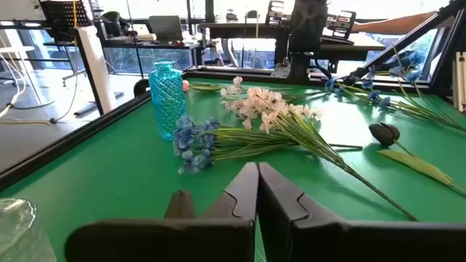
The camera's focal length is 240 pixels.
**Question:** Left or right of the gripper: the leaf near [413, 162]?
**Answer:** right

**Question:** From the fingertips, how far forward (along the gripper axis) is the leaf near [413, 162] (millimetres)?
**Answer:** ~213 mm

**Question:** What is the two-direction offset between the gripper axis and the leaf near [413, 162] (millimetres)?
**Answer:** right 252 mm; down 103 mm

